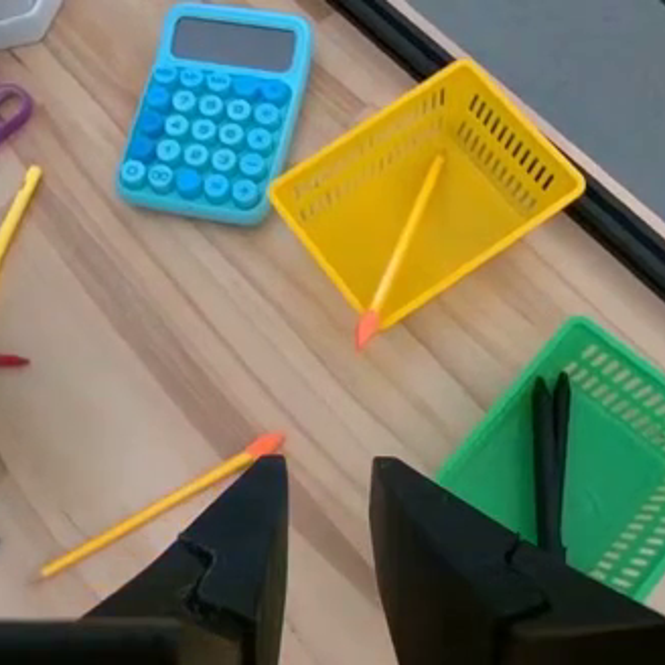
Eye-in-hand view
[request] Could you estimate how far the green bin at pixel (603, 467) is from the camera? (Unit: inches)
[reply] 15.3 inches
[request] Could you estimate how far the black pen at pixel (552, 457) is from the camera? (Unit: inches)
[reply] 14.9 inches
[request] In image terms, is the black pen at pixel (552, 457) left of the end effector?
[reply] nope
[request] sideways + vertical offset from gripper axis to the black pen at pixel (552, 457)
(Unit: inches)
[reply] right by 6.0 inches and down by 4.9 inches
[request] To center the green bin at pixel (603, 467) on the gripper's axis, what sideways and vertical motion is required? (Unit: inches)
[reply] right by 7.4 inches and down by 5.3 inches
